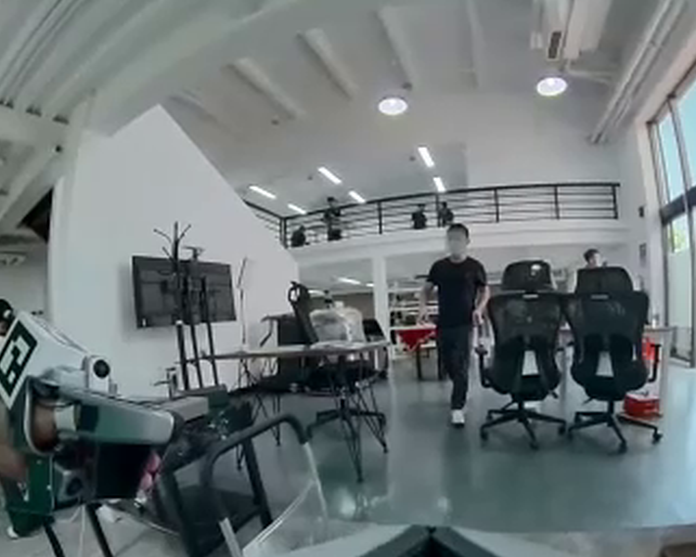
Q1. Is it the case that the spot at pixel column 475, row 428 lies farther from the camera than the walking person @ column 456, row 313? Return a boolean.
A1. false

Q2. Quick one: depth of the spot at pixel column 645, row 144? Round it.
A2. 442 cm

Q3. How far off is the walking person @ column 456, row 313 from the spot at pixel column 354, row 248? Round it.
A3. 480 cm

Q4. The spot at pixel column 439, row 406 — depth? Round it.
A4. 286 cm

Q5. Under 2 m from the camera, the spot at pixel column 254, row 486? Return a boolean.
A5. true

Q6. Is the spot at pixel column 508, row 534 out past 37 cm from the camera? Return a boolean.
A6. true

